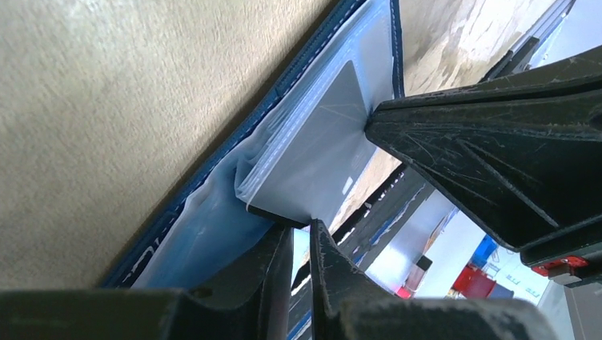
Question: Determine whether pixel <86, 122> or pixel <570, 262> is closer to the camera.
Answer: pixel <86, 122>

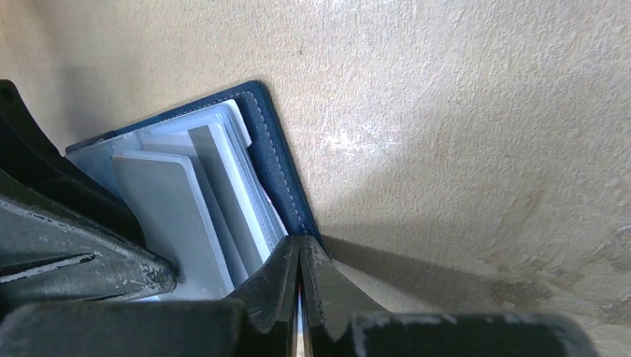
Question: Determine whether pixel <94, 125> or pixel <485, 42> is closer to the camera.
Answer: pixel <485, 42>

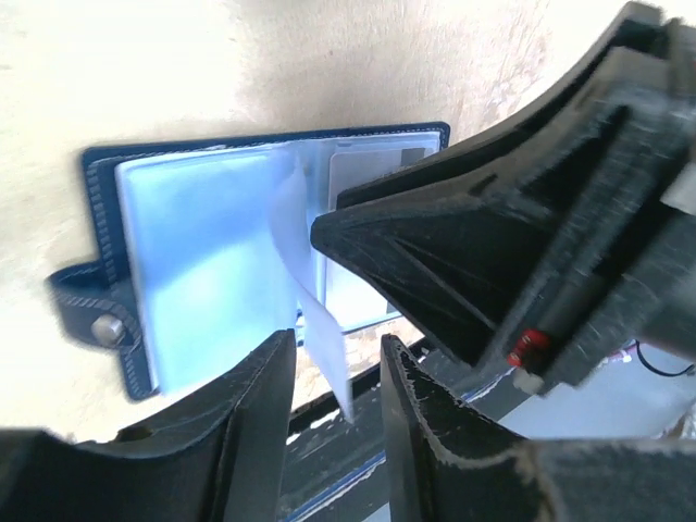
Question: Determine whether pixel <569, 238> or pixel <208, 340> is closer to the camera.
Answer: pixel <569, 238>

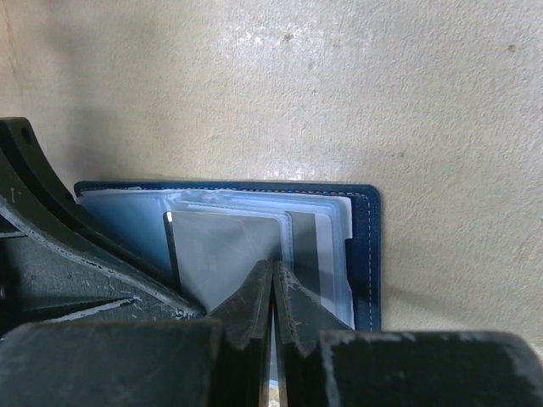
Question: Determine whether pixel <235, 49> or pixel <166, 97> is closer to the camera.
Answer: pixel <235, 49>

